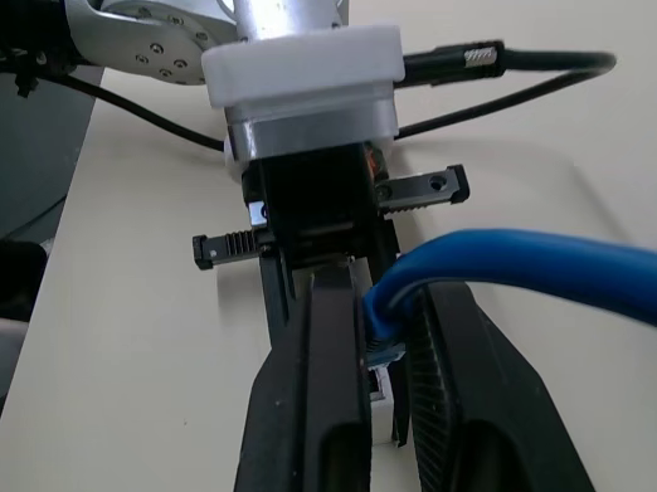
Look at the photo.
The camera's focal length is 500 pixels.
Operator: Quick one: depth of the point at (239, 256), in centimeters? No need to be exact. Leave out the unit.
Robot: 19
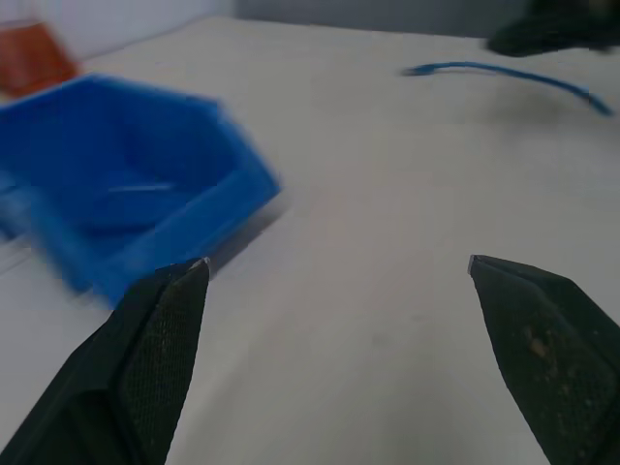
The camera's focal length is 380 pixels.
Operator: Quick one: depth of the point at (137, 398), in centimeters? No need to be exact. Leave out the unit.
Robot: 6
